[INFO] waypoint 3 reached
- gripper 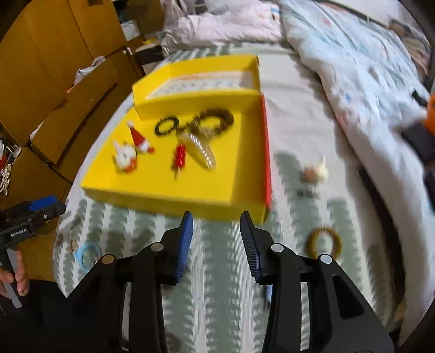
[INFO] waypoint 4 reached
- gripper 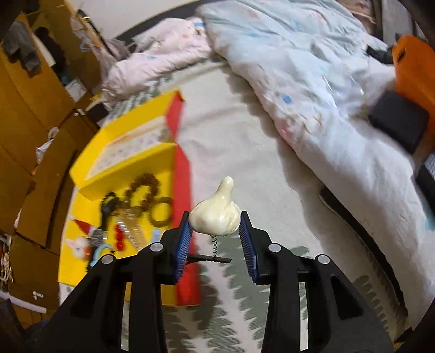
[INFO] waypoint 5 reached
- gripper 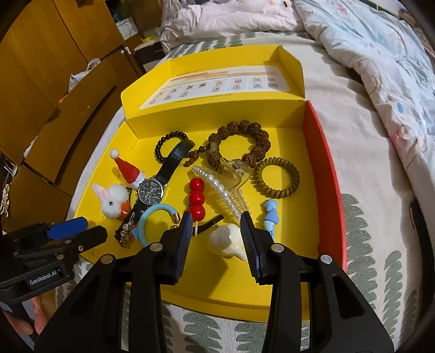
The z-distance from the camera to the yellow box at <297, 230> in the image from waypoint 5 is 16.0cm.
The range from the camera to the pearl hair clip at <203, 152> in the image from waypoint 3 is 27.7cm.
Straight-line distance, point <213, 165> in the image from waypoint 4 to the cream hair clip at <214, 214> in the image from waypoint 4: 21.3cm.
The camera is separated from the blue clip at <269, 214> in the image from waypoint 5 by 16.6cm.
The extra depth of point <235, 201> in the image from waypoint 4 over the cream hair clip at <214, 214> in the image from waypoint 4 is 15.5cm.
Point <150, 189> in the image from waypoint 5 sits 22.2cm from the camera.
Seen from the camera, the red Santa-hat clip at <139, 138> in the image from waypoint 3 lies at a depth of 32.5cm.
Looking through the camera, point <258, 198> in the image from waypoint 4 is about 24.7cm away.
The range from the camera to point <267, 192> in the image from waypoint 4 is 24.9cm.
